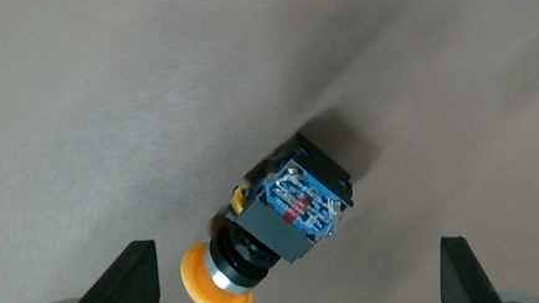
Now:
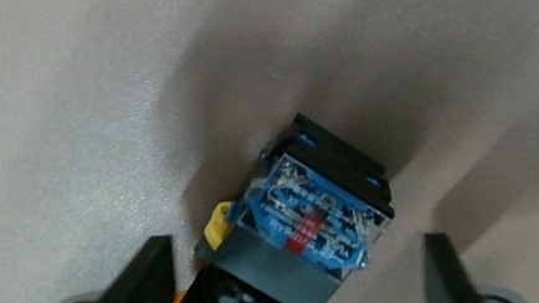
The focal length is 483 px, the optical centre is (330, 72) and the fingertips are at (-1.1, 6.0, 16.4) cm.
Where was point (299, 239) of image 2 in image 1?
[293, 213]
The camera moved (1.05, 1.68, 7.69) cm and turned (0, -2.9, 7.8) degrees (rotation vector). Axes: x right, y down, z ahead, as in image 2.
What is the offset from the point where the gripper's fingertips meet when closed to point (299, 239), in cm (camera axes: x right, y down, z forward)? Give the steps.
In image 1: (293, 213)
Lens distortion: small
Corrected for the turn = (293, 213) rotated by (0, 2.9, -7.8) degrees = (337, 215)
Parallax in x = 337 − 299 = 38 px
Pixels from centre = 337 − 330 = 7 px
Depth = (focal length × move right − pixels from centre × move ahead) / parallax = (483 × 1.05 − 7 × 7.69) / 38 = (507.15 − 53.83) / 38 = 453.32 / 38 = 11.9 cm
Right of the camera = (x − centre x) × depth / focal length = (299 − 330) × 11.9 / 483 = -0.8 cm
Down from the camera = (y − centre y) × depth / focal length = (239 − 72) × 11.9 / 483 = 4.1 cm
Offset = (right, down, depth) − fingertips = (-0.8, 4.1, 11.9) − (-1.1, 6.0, 16.4) = (0.3, -1.9, -4.5) cm
Would closing now pinch that exact spot? no
